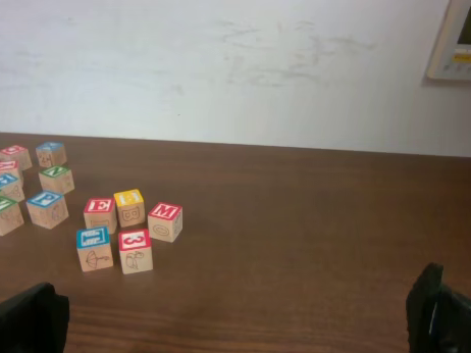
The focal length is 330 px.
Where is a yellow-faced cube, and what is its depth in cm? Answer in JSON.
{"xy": [128, 198], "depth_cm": 39.4}
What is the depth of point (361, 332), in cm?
28.2
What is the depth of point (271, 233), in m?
0.397
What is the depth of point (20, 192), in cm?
42.1
